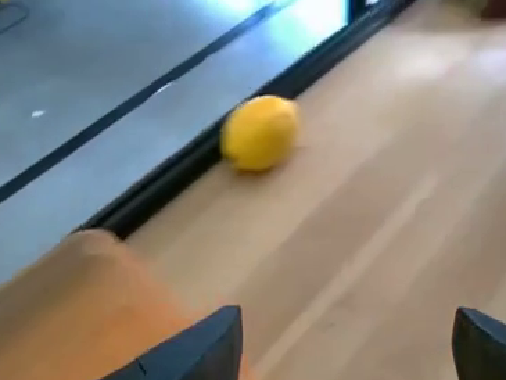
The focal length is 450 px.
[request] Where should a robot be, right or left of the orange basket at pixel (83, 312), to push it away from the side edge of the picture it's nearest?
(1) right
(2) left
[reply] 2
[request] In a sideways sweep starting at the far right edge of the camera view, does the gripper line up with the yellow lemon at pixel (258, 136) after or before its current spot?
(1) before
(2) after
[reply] 2
